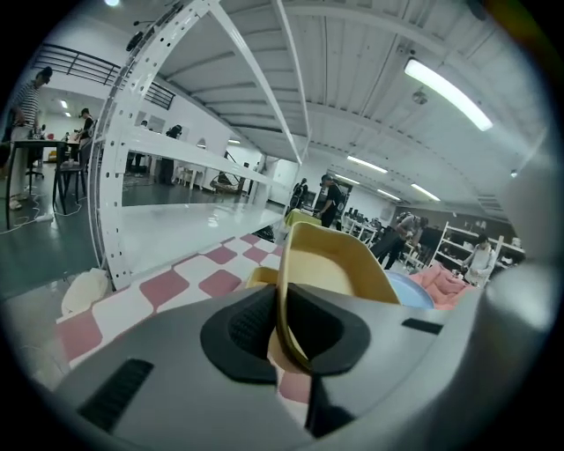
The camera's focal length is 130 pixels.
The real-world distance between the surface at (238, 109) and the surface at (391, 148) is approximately 359.5cm.
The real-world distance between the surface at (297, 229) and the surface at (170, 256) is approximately 46.2cm.
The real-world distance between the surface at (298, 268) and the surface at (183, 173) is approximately 419.8cm.
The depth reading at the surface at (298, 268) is 16.2cm.
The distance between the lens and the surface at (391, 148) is 242.8cm.
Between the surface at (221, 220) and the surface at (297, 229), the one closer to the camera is the surface at (297, 229).
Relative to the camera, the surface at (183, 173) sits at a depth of 307.6cm.
